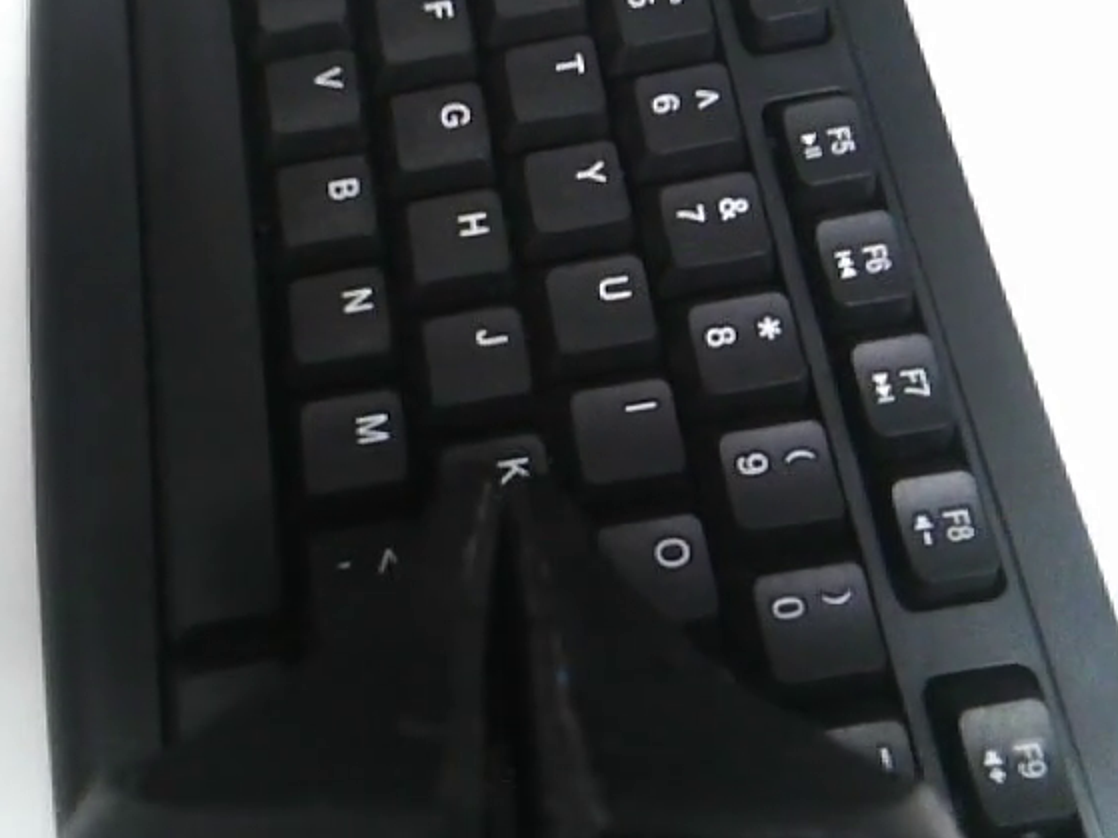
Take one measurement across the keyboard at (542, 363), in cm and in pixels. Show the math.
Actual size ~ 14.6 cm
Endpoints: (35, 363), (1025, 363)
Size in pixels = 1025 - 35 = 990 px
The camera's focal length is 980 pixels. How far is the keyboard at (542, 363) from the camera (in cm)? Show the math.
Distance = focal length * actual size / size in pixels = 980 * 14.6 / 990 = 14.5 cm
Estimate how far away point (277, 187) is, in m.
0.152
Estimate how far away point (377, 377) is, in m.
0.142
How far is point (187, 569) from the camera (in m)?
0.137
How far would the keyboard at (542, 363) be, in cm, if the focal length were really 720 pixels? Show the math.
Distance = focal length * actual size / size in pixels = 720 * 14.6 / 990 = 10.6 cm
